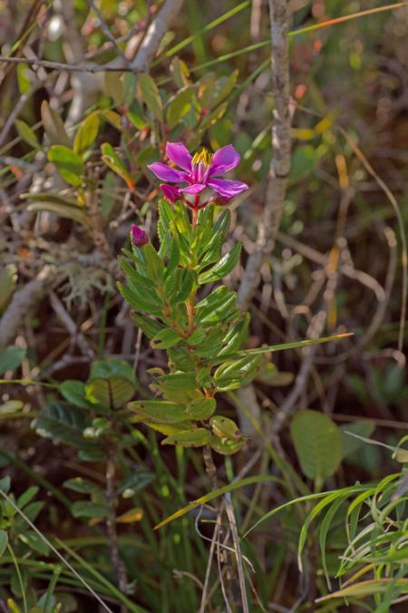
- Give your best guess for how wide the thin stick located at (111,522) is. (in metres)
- Edge to edge, the thin stick located at (111,522) spans 0.004 meters.
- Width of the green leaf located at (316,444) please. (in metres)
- The estimated width of the green leaf located at (316,444) is 0.024 meters.
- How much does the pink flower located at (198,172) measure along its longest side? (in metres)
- End to end, the pink flower located at (198,172) spans about 0.040 meters.
